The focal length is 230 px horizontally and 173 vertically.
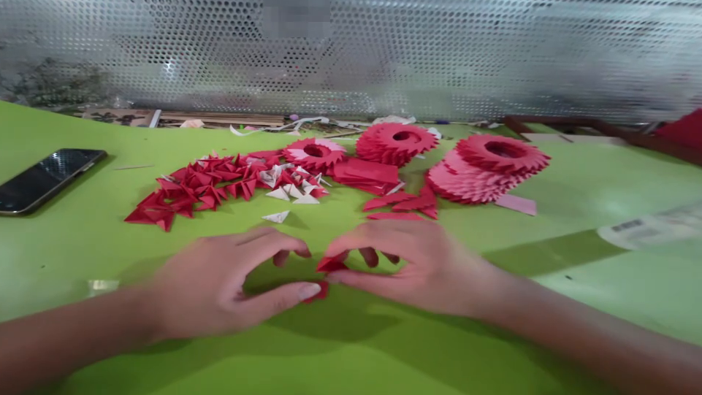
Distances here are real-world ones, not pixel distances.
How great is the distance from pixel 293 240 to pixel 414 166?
0.311 meters

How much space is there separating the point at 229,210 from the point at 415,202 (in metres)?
0.246

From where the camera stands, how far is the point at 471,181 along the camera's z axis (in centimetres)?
34.8

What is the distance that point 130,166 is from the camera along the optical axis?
0.288 meters

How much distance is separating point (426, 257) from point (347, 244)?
51 millimetres

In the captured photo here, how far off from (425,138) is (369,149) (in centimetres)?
8.2

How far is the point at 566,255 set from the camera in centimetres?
34.9

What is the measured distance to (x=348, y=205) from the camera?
32.7 cm

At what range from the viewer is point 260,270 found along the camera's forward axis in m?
0.221

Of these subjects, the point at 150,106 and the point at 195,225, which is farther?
the point at 150,106

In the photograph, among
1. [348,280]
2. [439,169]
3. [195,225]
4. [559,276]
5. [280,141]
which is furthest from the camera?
[280,141]

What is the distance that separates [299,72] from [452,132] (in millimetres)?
476

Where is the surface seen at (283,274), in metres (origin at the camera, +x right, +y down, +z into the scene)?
(-0.067, 0.103, 0.228)

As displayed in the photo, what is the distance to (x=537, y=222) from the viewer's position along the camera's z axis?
1.275 feet

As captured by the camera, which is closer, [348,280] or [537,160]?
[348,280]

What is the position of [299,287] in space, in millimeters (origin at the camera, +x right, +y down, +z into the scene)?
(-37, 84, 163)

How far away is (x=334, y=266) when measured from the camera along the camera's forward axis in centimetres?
19.5

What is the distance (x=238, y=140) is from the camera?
1.248 ft

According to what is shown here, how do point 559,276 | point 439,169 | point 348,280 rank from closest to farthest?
1. point 348,280
2. point 559,276
3. point 439,169

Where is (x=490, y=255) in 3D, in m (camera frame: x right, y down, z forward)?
(0.147, 0.085, 0.318)

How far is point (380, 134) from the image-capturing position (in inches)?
14.92

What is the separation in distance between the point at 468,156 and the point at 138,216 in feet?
1.340
